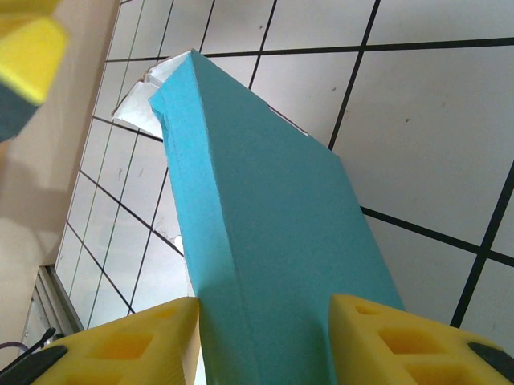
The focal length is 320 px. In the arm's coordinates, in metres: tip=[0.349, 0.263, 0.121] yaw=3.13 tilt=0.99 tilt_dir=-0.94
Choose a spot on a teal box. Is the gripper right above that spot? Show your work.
Teal box: pixel (277, 238)
Where the gripper would land: (263, 312)
Gap right in the image ~ 0.004 m
Gap up in the image ~ 0.022 m
Image right, in the arm's axes = (cos(yaw), sin(yaw)) = (cos(3.13), sin(3.13)) = (-1.000, 0.012)
Image up, in the arm's axes = (-sin(yaw), cos(yaw)) = (-0.012, -1.000)
Move = gap right * image right + gap up * image up = 0.004 * (-1.000, 0.012) + 0.022 * (-0.012, -1.000) = (-0.004, -0.022) m
Goal = tip + move = (0.349, 0.263) + (-0.004, -0.022) = (0.345, 0.241) m
Distance to move = sqrt((-0.004)**2 + (-0.022)**2) = 0.022 m
Lined up (within 0.02 m)? 0.022 >= 0.02, so no
